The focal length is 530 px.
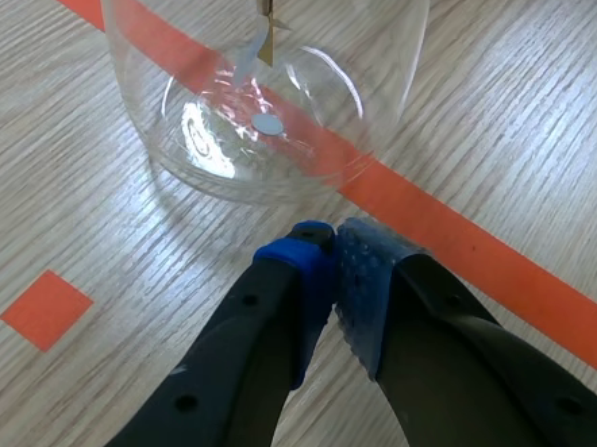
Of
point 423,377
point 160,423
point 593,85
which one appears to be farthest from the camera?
point 593,85

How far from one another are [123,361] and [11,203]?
0.070m

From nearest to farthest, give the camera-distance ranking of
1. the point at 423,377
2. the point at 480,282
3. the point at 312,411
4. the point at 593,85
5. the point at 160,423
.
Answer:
the point at 160,423, the point at 423,377, the point at 312,411, the point at 480,282, the point at 593,85

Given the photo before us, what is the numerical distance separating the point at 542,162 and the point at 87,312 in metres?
0.166

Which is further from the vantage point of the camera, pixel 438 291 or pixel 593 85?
pixel 593 85

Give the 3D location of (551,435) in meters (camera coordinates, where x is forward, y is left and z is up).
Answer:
(0.061, -0.029, -0.024)

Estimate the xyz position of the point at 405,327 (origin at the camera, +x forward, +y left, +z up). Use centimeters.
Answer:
(9.6, -1.9, -1.9)

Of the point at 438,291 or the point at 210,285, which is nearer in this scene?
the point at 438,291

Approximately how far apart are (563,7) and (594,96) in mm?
52

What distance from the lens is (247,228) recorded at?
0.582ft

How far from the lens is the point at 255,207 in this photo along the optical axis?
18.1cm

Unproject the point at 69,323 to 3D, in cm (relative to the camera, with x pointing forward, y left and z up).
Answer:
(15.9, 6.9, -3.0)

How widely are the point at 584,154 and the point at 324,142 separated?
97 mm

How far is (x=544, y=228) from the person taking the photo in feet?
0.599

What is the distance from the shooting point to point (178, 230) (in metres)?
0.176

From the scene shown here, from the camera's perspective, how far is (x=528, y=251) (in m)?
0.178

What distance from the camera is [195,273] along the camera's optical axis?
169mm

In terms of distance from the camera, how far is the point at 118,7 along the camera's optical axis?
0.442 ft

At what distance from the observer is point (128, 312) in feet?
0.531

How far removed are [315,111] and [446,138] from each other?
50 millimetres

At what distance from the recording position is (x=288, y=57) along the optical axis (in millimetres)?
209

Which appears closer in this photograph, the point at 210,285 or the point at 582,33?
the point at 210,285

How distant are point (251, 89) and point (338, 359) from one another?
0.348 feet
